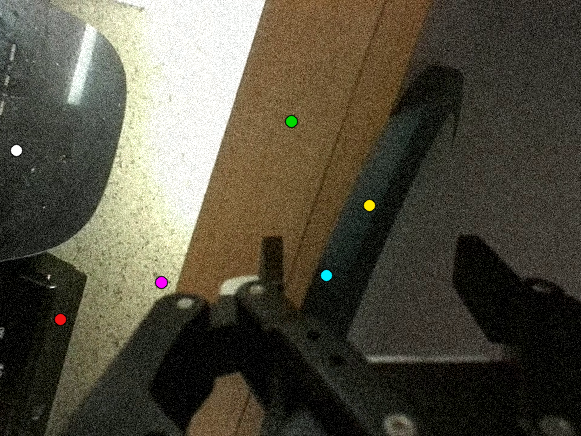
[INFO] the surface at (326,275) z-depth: 6.3 inches
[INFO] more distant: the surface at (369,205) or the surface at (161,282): the surface at (161,282)
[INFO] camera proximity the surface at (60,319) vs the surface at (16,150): the surface at (16,150)
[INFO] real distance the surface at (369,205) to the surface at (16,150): 15.7 inches
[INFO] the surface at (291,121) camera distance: 7.3 inches
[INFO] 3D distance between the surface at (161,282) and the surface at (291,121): 16.8 inches
